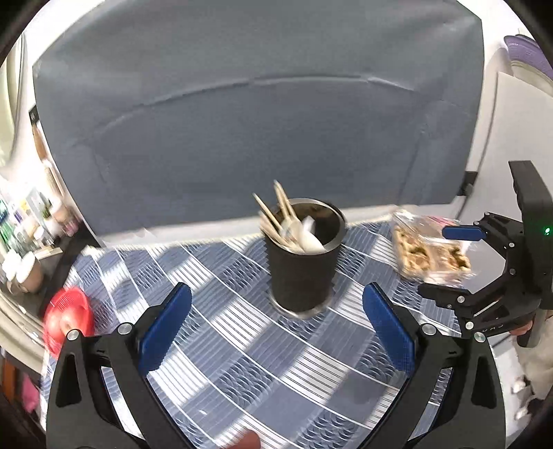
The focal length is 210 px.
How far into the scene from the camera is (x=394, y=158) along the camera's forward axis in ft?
1.347

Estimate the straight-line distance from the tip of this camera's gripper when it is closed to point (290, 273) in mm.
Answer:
127

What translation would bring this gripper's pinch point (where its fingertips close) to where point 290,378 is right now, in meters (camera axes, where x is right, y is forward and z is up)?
(0.021, 0.121, -0.188)

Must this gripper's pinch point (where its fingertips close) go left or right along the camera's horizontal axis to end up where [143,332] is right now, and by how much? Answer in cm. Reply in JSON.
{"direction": "left", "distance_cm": 5.3}

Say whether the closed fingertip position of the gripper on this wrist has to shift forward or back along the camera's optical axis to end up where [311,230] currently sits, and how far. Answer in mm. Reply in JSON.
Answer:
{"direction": "forward", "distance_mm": 148}

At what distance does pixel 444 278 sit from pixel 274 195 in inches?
16.00

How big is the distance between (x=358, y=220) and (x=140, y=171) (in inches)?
20.40

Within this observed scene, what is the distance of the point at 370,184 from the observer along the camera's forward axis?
1.501ft

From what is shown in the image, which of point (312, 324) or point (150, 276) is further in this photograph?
point (150, 276)

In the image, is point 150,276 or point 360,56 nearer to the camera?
point 360,56

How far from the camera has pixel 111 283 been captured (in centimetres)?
37.7

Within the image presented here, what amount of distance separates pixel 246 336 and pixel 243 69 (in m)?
0.440

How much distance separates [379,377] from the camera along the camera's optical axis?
0.231 meters

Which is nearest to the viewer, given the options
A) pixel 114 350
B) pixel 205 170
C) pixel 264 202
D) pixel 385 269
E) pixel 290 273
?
pixel 114 350

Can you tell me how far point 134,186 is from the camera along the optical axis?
1.367 feet

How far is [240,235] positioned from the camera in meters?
0.482

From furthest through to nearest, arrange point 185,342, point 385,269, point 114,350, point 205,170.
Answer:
point 205,170
point 385,269
point 185,342
point 114,350

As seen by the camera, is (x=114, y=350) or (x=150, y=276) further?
(x=150, y=276)

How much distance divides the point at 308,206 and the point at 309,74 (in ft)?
0.759

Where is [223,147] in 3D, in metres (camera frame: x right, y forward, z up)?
(-0.100, 0.381, 0.146)

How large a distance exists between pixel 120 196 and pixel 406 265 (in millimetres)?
658

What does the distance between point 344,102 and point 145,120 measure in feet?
1.237

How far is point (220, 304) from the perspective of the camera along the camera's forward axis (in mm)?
353

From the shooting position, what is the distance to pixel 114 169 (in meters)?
0.380

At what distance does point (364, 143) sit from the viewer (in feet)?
1.269

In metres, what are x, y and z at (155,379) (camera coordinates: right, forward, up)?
(-0.198, 0.239, -0.255)

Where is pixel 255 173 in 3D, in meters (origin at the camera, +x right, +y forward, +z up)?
(-0.040, 0.427, 0.103)
